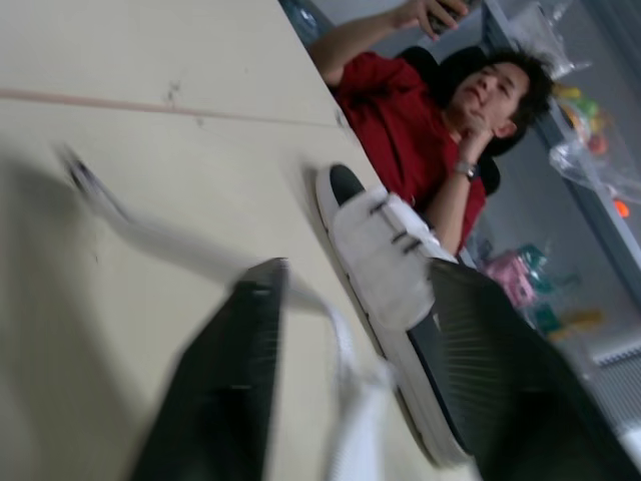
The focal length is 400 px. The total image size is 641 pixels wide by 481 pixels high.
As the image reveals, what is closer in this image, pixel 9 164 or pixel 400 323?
pixel 9 164

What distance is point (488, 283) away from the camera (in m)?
0.080

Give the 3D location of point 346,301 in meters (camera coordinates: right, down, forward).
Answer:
(0.018, 0.044, 0.287)

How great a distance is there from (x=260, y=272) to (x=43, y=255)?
74 mm

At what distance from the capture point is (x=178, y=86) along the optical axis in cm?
22.5

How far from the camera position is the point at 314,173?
35.3 centimetres

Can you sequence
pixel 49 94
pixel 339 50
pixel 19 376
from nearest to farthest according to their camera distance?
1. pixel 19 376
2. pixel 49 94
3. pixel 339 50

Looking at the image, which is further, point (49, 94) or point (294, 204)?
point (294, 204)

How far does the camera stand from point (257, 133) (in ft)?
0.949

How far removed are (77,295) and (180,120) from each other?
123mm

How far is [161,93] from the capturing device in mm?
208

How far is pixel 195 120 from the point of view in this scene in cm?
22.4

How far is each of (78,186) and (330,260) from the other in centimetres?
18.8

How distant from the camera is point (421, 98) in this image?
93.1cm

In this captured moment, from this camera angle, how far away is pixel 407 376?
0.958 feet

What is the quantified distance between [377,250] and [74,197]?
209mm

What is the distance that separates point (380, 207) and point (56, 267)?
0.732 feet

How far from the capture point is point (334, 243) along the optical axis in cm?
30.8

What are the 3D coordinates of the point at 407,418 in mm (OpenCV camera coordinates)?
(63, 131, 287)

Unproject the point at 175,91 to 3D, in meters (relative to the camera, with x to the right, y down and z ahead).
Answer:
(-0.082, -0.083, 0.219)

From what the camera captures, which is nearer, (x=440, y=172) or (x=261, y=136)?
(x=261, y=136)

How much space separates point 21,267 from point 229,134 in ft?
0.536

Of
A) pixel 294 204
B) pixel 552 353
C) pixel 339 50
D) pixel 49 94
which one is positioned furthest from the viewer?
pixel 339 50
